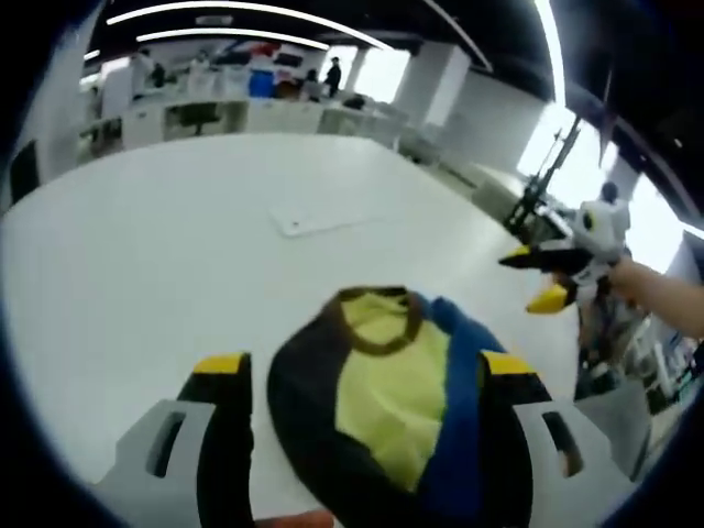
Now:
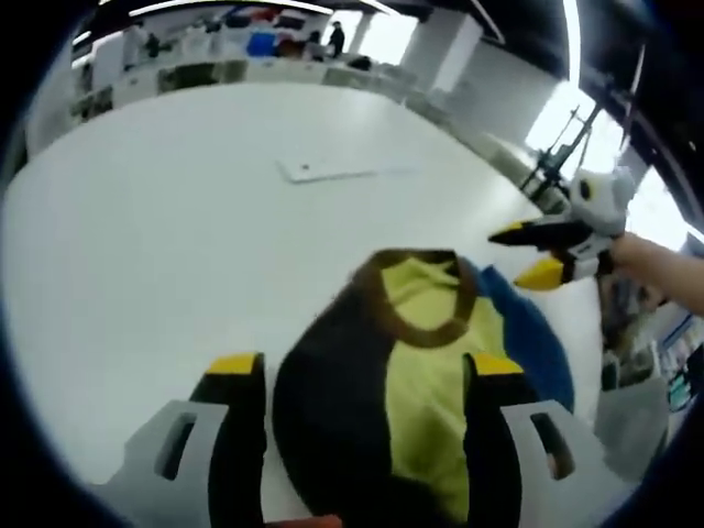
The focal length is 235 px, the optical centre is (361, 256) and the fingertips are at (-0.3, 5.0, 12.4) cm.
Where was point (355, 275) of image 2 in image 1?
[324, 307]
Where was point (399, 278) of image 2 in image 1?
[358, 308]
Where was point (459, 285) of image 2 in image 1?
[407, 312]
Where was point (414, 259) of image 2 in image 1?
[370, 294]
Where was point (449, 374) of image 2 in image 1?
[395, 376]
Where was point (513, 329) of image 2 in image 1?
[457, 345]
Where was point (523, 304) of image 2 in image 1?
[468, 324]
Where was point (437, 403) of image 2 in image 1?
[387, 401]
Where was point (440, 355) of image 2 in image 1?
[390, 363]
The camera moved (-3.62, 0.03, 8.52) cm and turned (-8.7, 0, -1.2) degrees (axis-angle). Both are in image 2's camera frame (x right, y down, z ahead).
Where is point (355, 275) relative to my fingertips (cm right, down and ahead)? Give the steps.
Same point in image 1: (324, 307)
Lens distortion: small
Corrected for the turn = (324, 307) rotated by (8.7, 0, 1.2) degrees = (324, 270)
Shift in x = 324 - 355 = -31 px
Pixels from centre = 324 - 361 = -37 px
Depth = (focal length × move right - pixels from centre × move ahead) / shift = (235 × (-3.62) - (-37) × 8.52) / (-31) = (-850.7 - (-315.24)) / (-31) = -535.46 / (-31) = 17.3 cm
Right of the camera = (x - centre x) × depth / focal length = (355 - 361) × 17.3 / 235 = -0.4 cm
Down from the camera = (y - centre y) × depth / focal length = (275 - 256) × 17.3 / 235 = 1.4 cm
From the fingertips = (right, down, depth) - fingertips = (-0.4, 1.4, 17.3) - (-0.3, 5.0, 12.4) = (-0.1, -3.6, 4.9) cm
Is that point where the fingertips would close? no
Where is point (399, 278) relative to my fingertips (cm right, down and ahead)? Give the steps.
Same point in image 1: (358, 308)
Lens distortion: small
Corrected for the turn = (358, 308) rotated by (8.7, 0, 1.2) degrees = (357, 271)
Shift in x = 357 - 399 = -42 px
Pixels from centre = 357 - 361 = -4 px
Depth = (focal length × move right - pixels from centre × move ahead) / shift = (235 × (-3.62) - (-4) × 8.52) / (-42) = (-850.7 - (-34.08)) / (-42) = -816.62 / (-42) = 19.4 cm
Right of the camera = (x - centre x) × depth / focal length = (399 - 361) × 19.4 / 235 = 3.1 cm
Down from the camera = (y - centre y) × depth / focal length = (278 - 256) × 19.4 / 235 = 1.8 cm
From the fingertips = (right, down, depth) - fingertips = (3.1, 1.8, 19.4) - (-0.3, 5.0, 12.4) = (3.4, -3.2, 7.0) cm
Is that point where the fingertips would close? no
